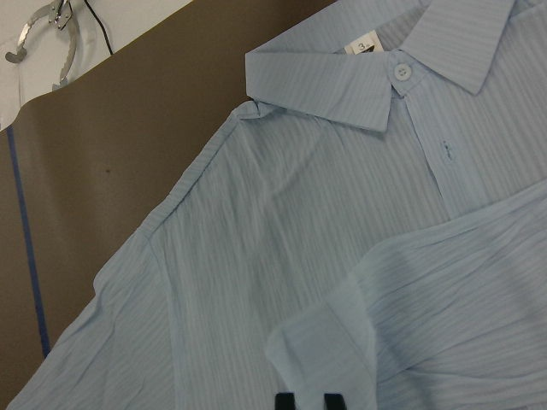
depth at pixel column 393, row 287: 27.3 centimeters
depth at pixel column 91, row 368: 36.3 centimeters
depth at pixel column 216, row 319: 32.1 centimeters
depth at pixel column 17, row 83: 61.8 centimeters
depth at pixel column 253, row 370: 30.2 centimeters
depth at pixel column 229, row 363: 31.2 centimeters
